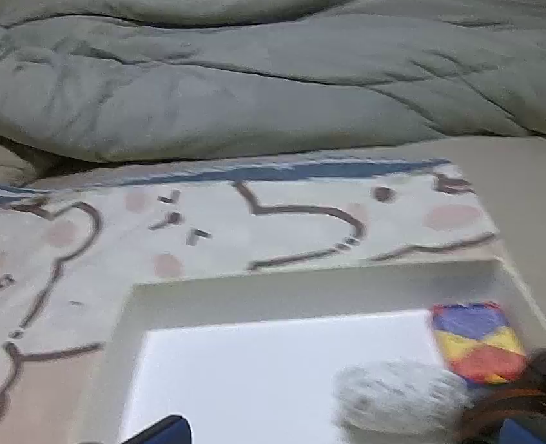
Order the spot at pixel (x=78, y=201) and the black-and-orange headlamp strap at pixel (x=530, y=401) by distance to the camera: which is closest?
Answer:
black-and-orange headlamp strap at pixel (x=530, y=401)
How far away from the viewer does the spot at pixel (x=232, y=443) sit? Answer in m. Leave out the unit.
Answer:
0.298
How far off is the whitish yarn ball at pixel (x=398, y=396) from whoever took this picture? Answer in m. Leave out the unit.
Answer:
0.271
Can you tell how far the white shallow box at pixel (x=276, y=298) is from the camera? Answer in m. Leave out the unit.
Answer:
0.395
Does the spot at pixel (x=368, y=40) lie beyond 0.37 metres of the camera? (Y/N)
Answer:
Y
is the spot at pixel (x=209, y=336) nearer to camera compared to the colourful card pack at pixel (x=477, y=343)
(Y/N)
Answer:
N
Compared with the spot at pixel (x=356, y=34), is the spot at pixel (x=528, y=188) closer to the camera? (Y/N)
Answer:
Y
